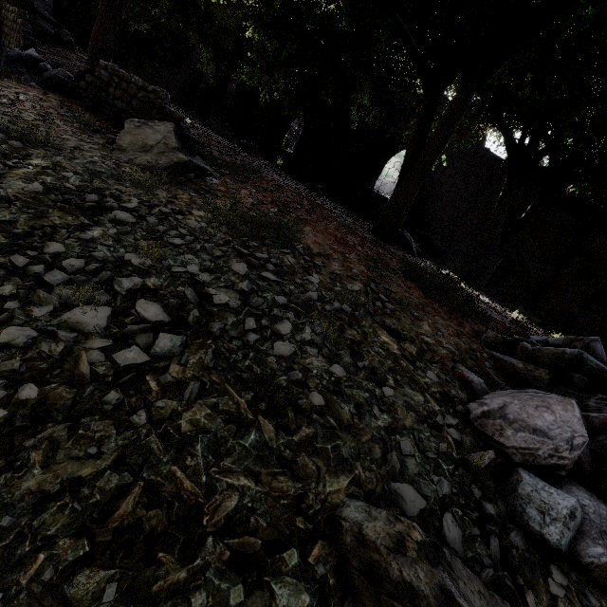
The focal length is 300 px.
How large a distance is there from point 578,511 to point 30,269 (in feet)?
13.9

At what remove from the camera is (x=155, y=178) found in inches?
166

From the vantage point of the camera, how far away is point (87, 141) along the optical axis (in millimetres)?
4656

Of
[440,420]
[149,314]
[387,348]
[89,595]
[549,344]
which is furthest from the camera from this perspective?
[549,344]

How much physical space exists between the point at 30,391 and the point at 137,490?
804mm

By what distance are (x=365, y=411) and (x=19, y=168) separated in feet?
14.6

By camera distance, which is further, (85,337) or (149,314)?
(149,314)

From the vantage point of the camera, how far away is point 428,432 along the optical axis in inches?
99.5

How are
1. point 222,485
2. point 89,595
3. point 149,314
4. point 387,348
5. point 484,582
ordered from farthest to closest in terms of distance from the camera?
point 387,348 > point 149,314 > point 484,582 > point 222,485 > point 89,595

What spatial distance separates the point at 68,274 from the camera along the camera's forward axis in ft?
7.88

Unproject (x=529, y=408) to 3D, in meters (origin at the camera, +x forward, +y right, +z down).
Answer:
(2.74, 2.04, 0.95)

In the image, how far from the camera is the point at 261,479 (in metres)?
1.73

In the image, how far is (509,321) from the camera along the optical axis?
5.79 meters

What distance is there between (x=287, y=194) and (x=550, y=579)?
6.23m

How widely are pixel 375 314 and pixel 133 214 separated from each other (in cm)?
307

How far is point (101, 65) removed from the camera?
597 centimetres

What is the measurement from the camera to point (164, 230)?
341 centimetres

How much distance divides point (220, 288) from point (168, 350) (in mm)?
994

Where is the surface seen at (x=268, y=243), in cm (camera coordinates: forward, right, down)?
(411, -47, -82)

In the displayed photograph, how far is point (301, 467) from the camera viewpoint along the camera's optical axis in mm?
1880

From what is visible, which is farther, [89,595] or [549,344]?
[549,344]

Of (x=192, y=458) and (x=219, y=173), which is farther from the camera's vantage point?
(x=219, y=173)

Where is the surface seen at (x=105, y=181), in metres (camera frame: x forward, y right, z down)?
(3.88, -2.53, -1.56)
